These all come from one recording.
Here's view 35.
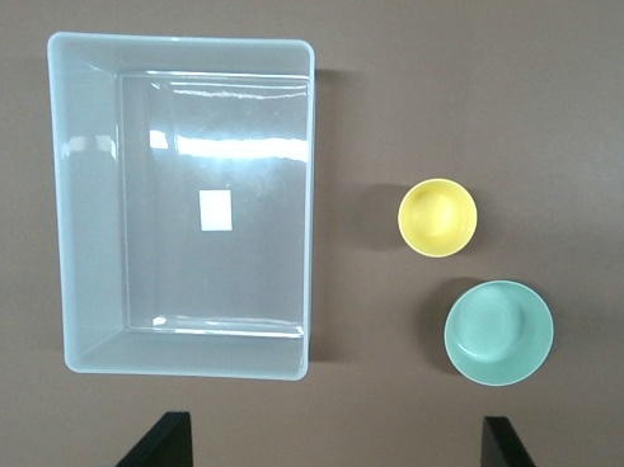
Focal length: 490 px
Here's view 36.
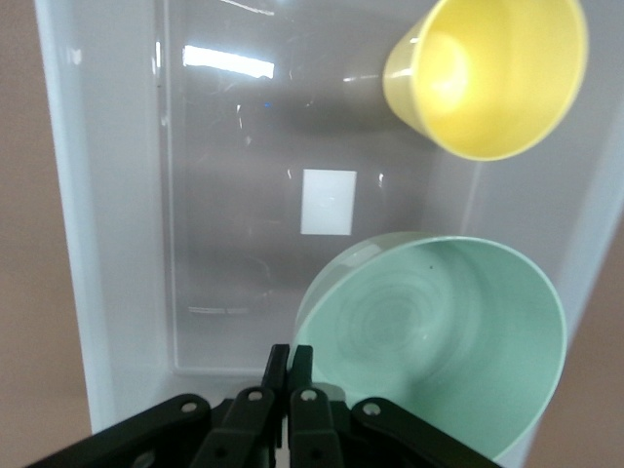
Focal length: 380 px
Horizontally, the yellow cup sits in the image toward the right.
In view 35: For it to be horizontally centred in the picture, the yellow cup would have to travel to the left.
